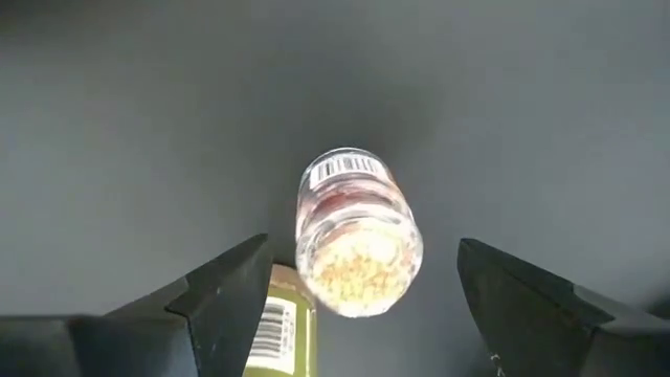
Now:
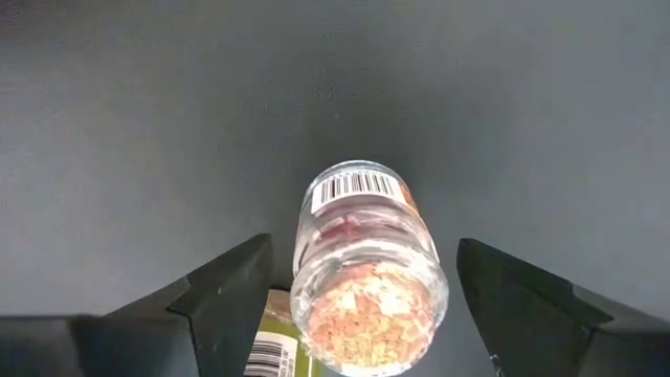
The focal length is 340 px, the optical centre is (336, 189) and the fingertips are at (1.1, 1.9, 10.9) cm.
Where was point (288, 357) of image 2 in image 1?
[289, 316]
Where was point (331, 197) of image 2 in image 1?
[326, 175]
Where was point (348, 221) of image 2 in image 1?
[339, 193]
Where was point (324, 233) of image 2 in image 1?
[320, 203]
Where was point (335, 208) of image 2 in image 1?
[330, 184]
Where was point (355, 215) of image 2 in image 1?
[345, 188]
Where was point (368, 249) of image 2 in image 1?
[358, 212]
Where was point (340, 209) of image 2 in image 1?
[334, 184]
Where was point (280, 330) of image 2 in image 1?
[282, 296]
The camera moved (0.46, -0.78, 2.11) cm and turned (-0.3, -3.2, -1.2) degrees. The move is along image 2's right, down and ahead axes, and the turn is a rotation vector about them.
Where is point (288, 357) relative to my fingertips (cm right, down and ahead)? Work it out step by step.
In image 1: (289, 316)
Lens distortion: small
With the camera's turn undone = (289, 316) rotated by (0.3, 3.2, 1.2) degrees = (306, 312)
Parallax in y = 312 - 357 = -45 px
Pixels from centre = 312 - 189 = 123 px
Depth = (focal length * move down - pixels from centre * move ahead) / parallax = (340 * (-0.78) - 123 * 2.11) / (-45) = (-265.2 - 259.53) / (-45) = -524.73 / (-45) = 11.7 cm
Right of the camera = (x - centre x) * depth / focal length = (288 - 336) * 11.7 / 340 = -1.7 cm
Down from the camera = (y - centre y) * depth / focal length = (357 - 189) * 11.7 / 340 = 5.8 cm
Offset = (right, down, depth) - fingertips = (-1.7, 5.8, 11.7) - (1.1, 1.9, 10.9) = (-2.8, 3.9, 0.8) cm
Between the fingers? no
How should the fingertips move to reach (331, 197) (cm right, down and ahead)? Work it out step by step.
In image 1: (326, 175)
Lens distortion: small
With the camera's turn undone = (326, 175) rotated by (0.3, 3.2, 1.2) degrees = (345, 173)
Parallax in y = 173 - 197 = -24 px
Pixels from centre = 173 - 189 = -16 px
Depth = (focal length * move down - pixels from centre * move ahead) / parallax = (340 * (-0.78) - (-16) * 2.11) / (-24) = (-265.2 - (-33.76)) / (-24) = -231.44 / (-24) = 9.6 cm
Right of the camera = (x - centre x) * depth / focal length = (331 - 336) * 9.6 / 340 = -0.1 cm
Down from the camera = (y - centre y) * depth / focal length = (197 - 189) * 9.6 / 340 = 0.2 cm
Offset = (right, down, depth) - fingertips = (-0.1, 0.2, 9.6) - (1.1, 1.9, 10.9) = (-1.2, -1.7, -1.3) cm
Between the fingers? no
